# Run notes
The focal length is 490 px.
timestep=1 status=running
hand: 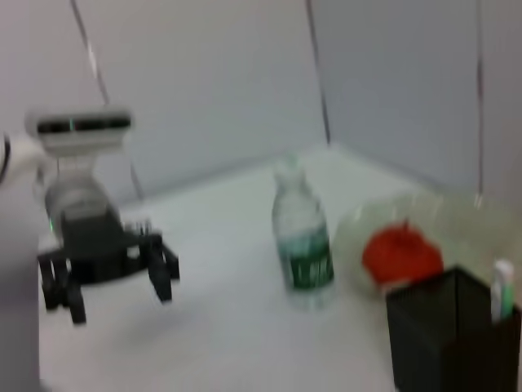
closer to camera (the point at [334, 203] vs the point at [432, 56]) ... The point at [432, 56].
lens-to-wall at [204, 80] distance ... 91.3 cm.
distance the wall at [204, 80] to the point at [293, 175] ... 47.4 cm.
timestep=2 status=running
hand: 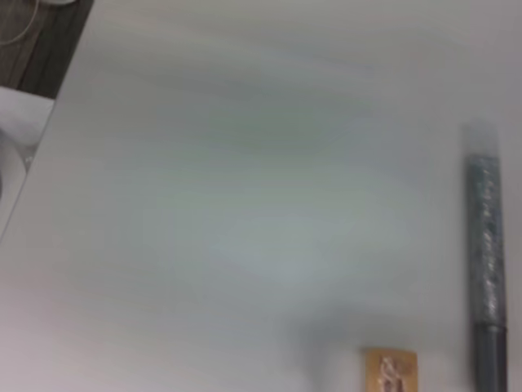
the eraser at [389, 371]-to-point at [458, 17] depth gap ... 5.9 cm.
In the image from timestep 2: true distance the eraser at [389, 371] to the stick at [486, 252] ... 7.0 cm.
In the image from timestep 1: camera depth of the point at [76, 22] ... 80.8 cm.
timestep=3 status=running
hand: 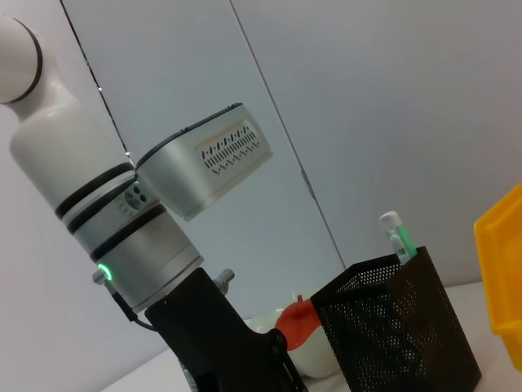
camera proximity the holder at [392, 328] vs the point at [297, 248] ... The holder at [392, 328].
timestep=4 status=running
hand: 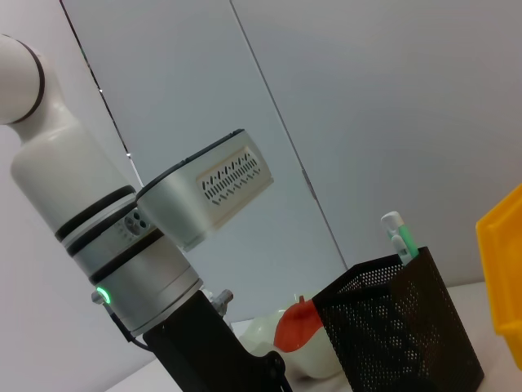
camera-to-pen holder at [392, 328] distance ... 35.0 cm.
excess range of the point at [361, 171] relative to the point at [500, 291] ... 34.8 cm.
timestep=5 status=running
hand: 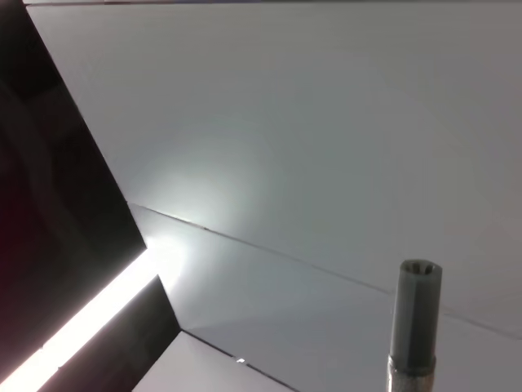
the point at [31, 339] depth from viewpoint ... 312.2 cm.
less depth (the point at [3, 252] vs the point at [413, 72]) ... The point at [413, 72].
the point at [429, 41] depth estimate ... 45.0 cm.
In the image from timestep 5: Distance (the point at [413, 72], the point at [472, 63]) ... 5.5 cm.
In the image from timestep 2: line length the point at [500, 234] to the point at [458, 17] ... 12.1 cm.
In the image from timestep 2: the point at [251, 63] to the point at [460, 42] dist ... 11.2 cm.
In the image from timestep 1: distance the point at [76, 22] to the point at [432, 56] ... 55.7 cm.
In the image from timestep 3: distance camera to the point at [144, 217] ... 34.6 cm.
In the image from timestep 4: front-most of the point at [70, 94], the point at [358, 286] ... The point at [358, 286].
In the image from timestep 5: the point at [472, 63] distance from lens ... 43.9 cm.
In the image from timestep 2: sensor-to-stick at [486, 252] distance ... 22.6 cm.
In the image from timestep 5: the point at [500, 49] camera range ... 41.8 cm.
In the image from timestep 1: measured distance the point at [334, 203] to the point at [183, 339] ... 34.8 cm.
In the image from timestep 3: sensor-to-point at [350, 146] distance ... 67.1 cm.
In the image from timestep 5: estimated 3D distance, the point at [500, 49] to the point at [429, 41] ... 6.1 cm.
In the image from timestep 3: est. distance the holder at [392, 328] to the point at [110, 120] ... 82.3 cm.
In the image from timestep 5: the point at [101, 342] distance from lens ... 348.1 cm.
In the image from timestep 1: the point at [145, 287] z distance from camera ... 66.9 cm.
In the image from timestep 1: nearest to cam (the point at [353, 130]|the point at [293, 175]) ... The point at [293, 175].
